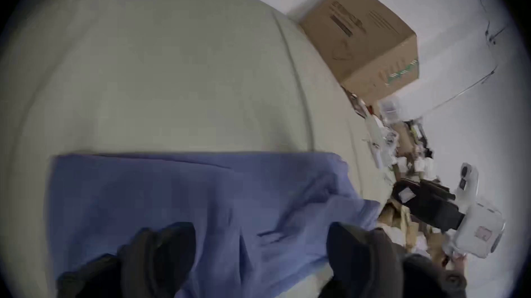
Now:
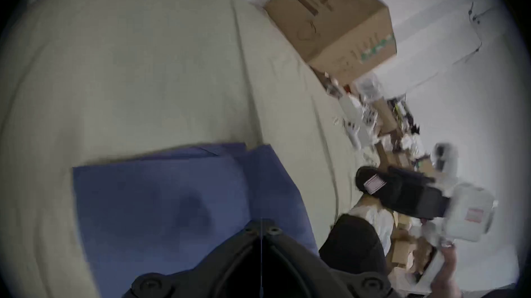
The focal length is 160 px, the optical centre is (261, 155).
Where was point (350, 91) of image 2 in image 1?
[373, 112]
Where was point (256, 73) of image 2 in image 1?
[308, 92]
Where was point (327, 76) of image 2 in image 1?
[355, 96]
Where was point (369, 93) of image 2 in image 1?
[390, 115]
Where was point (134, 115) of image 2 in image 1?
[223, 117]
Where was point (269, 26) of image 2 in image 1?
[307, 43]
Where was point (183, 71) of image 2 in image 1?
[257, 83]
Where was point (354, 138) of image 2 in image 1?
[377, 157]
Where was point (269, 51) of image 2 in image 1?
[312, 70]
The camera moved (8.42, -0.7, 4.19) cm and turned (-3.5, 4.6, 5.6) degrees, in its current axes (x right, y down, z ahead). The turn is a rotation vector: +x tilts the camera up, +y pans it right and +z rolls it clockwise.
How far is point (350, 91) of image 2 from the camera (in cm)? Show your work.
In image 1: (373, 112)
Lens distortion: too large to triangulate
Depth by eye ≈ 103.3 cm
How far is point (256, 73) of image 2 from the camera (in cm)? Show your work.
In image 1: (308, 92)
Lens distortion: too large to triangulate
Depth by eye ≈ 34.4 cm
